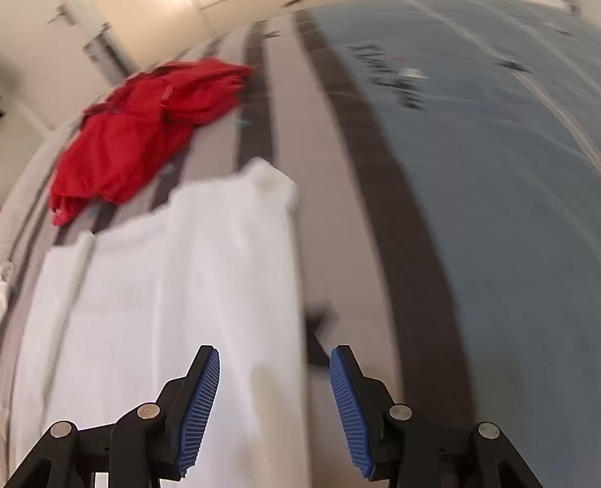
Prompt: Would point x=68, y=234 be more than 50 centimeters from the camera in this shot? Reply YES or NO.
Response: NO

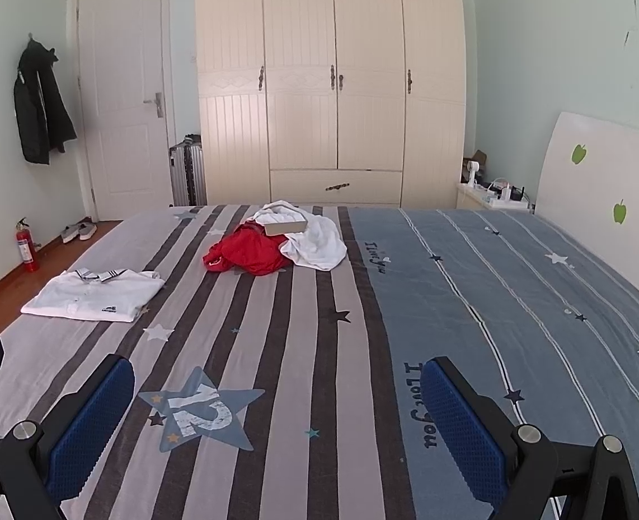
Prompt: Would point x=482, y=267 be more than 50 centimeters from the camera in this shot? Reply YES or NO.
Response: YES

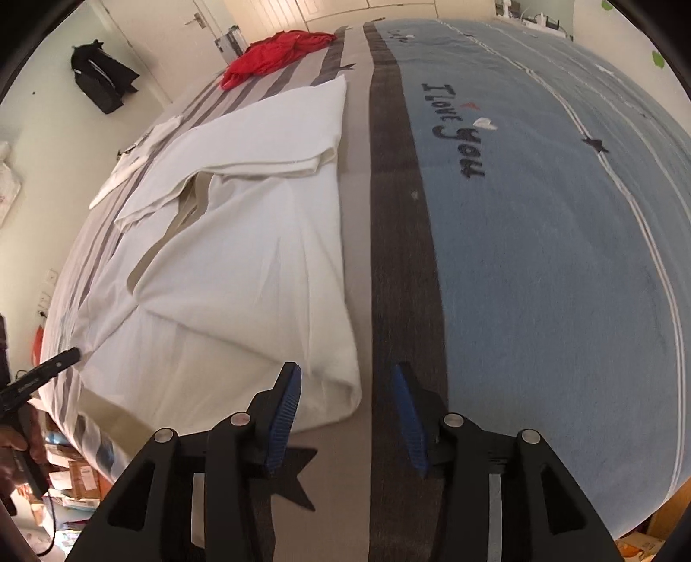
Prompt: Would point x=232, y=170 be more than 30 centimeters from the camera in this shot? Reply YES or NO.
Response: NO

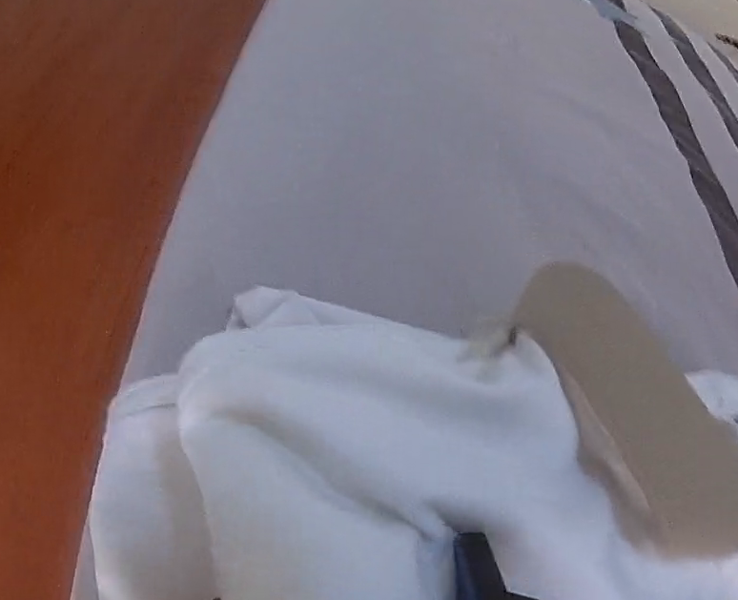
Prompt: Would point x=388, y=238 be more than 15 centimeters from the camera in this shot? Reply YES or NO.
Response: YES

